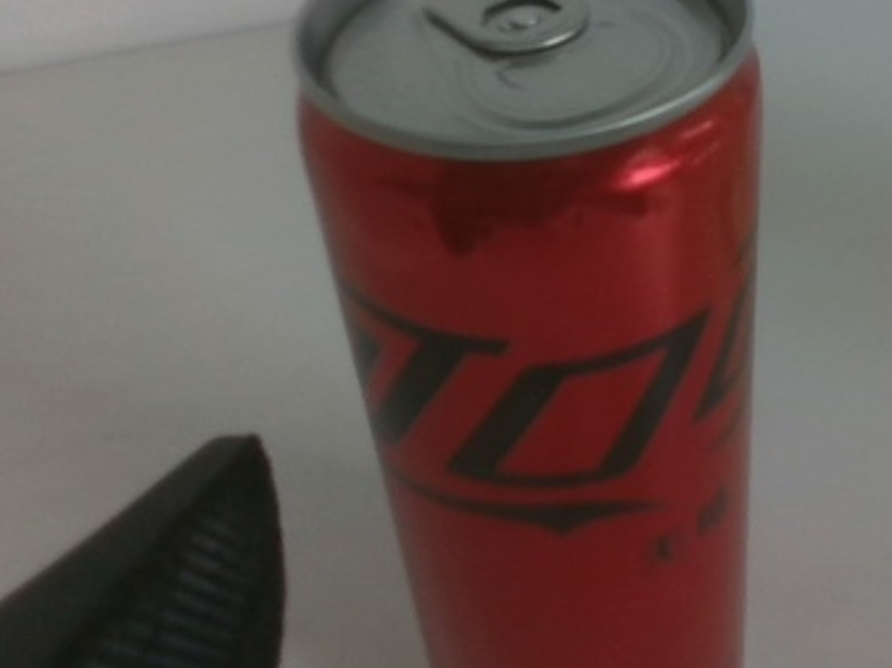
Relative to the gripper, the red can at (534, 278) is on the left.
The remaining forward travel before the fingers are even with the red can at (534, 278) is 1.8 centimetres.
